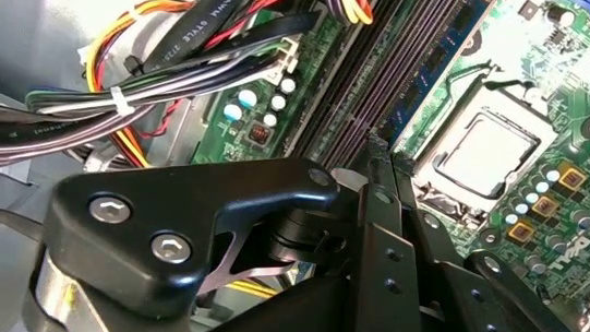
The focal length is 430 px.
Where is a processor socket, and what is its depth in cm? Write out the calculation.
Pixel: (493, 135)
Endpoints: (439, 208), (520, 102)
Size in the image = √((520 - 439)² + (208 - 102)²) = 133 px
Real size ≈ 6.3 cm
Distance from the camera = focal length · real size / size in the image = 430 · 6.3 / 133 = 20.4 cm
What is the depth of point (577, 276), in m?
0.248
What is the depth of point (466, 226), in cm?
22.5
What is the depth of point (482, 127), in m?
0.194
